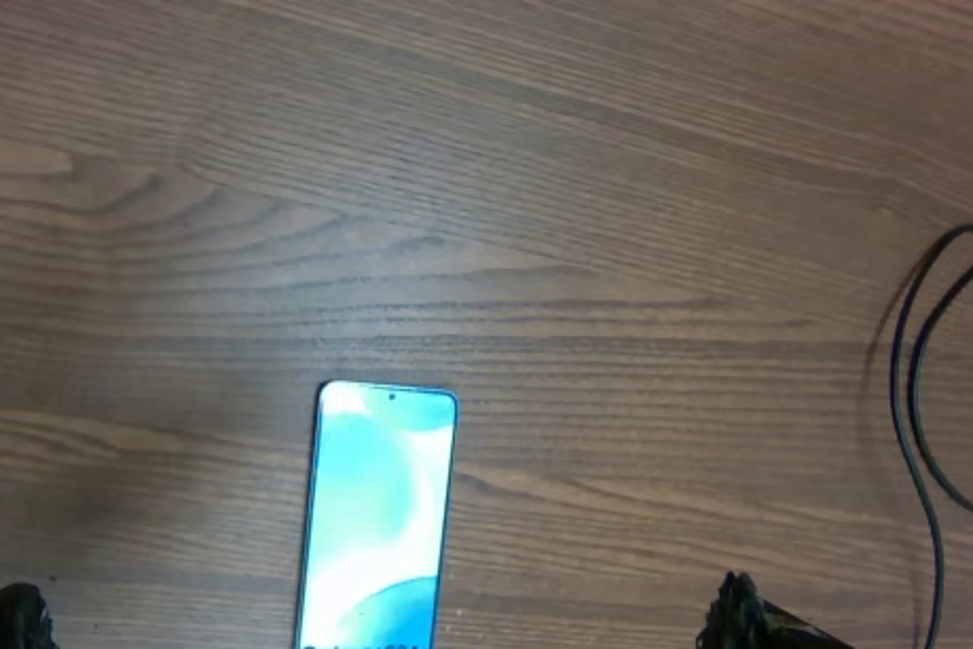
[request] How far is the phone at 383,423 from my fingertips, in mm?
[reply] 265 mm
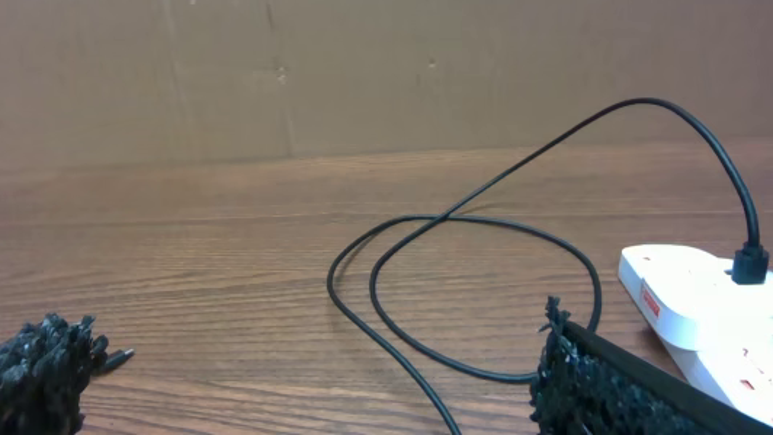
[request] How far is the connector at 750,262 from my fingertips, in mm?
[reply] 291 mm
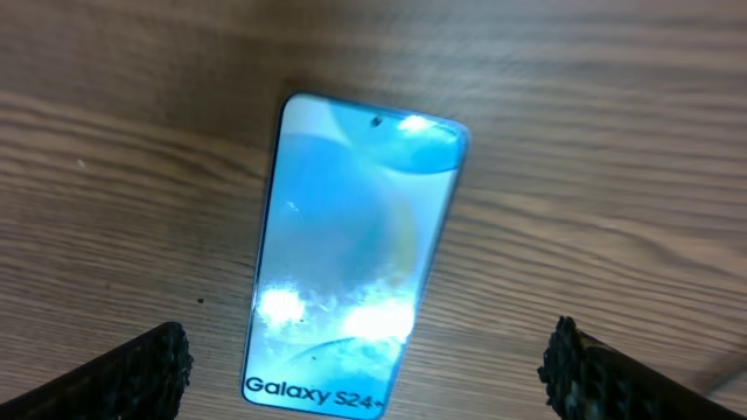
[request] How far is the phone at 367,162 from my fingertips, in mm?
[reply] 77 mm
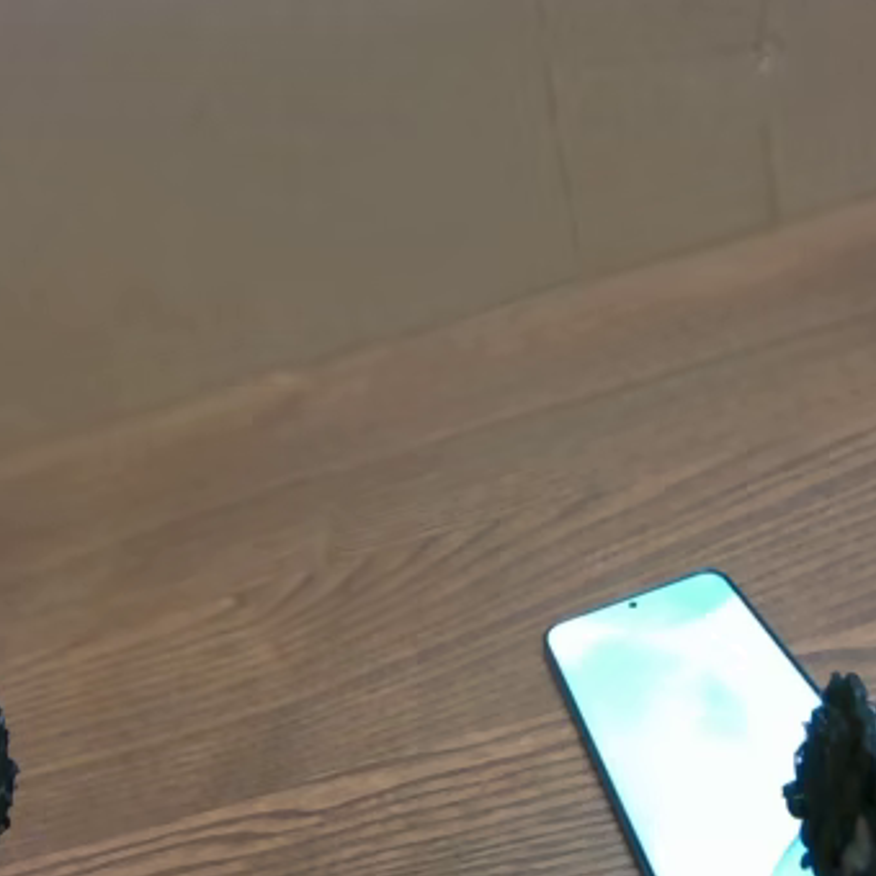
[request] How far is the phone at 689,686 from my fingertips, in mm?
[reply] 216 mm
